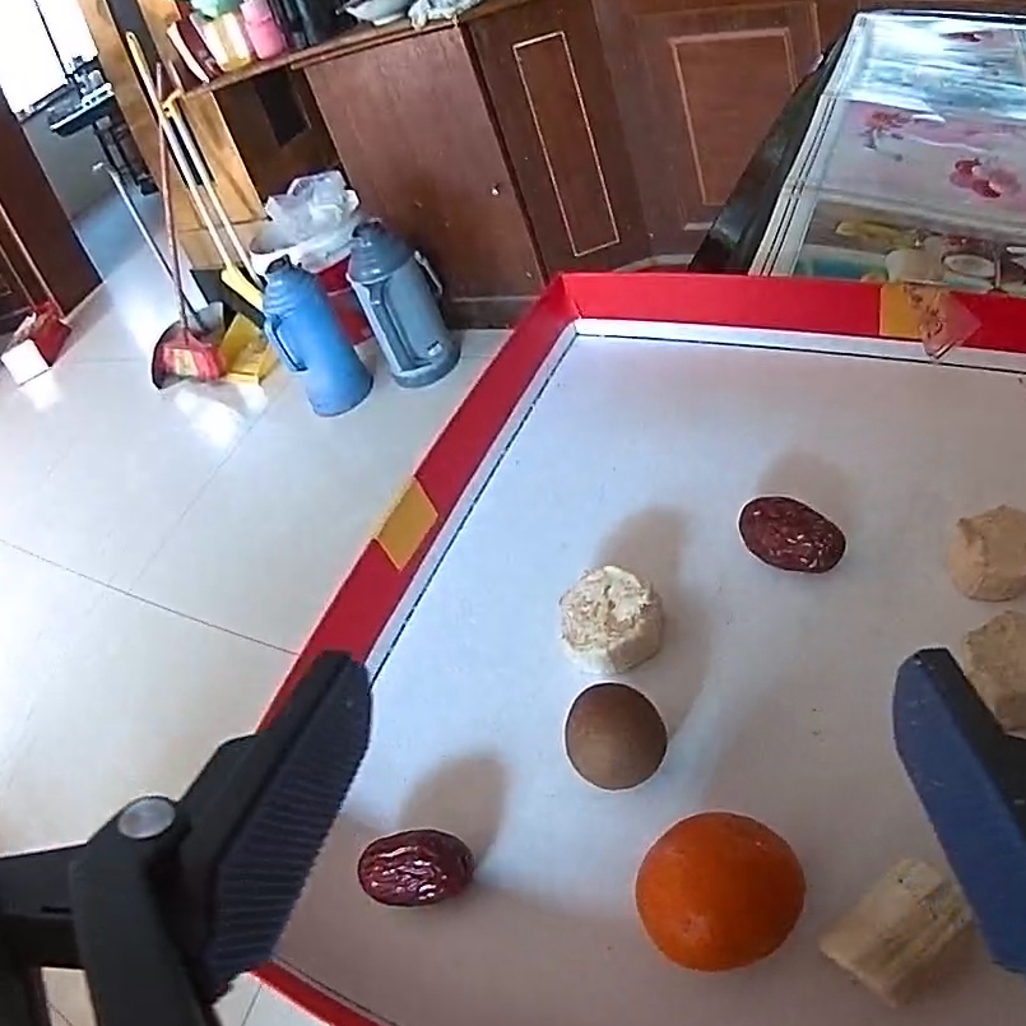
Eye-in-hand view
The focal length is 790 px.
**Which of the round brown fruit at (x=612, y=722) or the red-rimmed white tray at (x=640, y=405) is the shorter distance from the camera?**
That would be the round brown fruit.

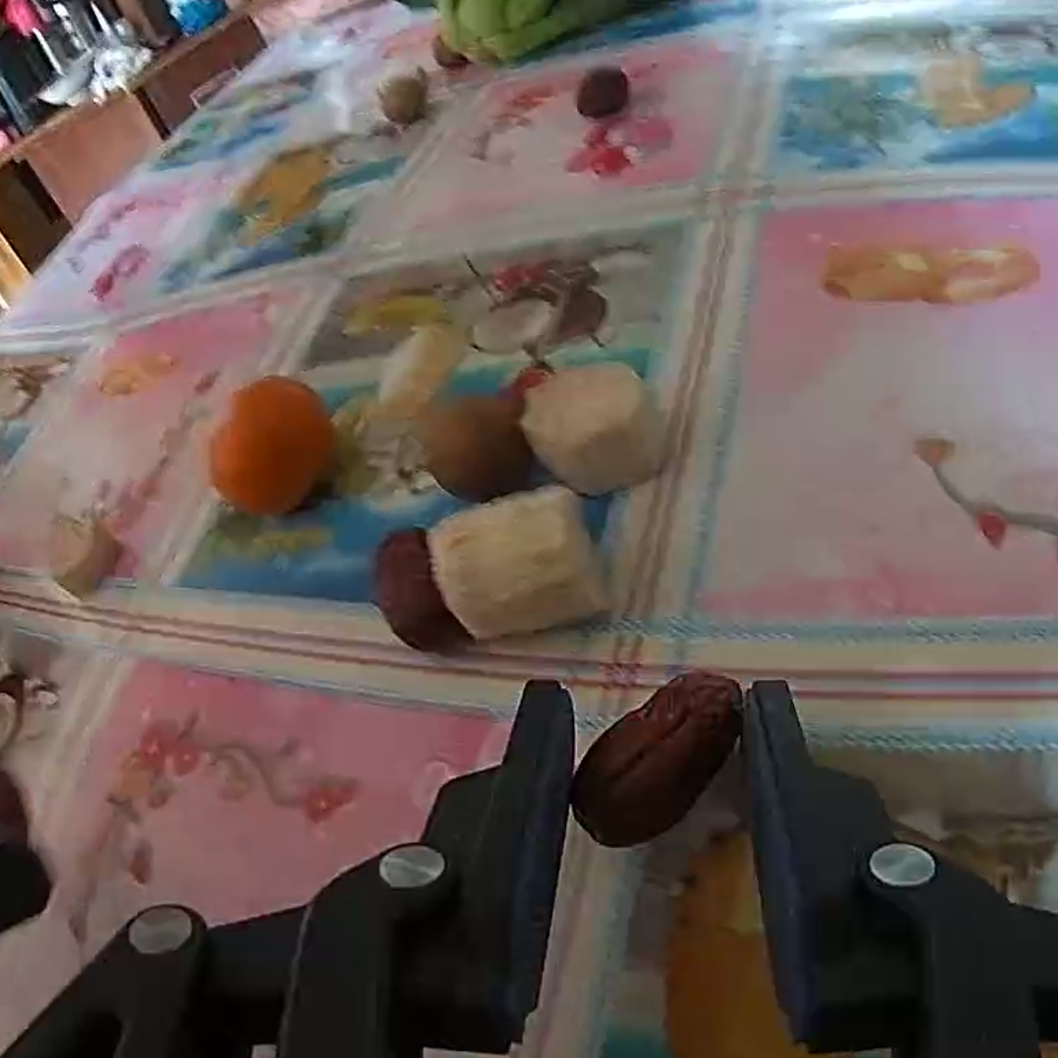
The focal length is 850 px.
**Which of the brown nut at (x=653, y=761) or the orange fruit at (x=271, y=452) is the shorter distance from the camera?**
That would be the brown nut.

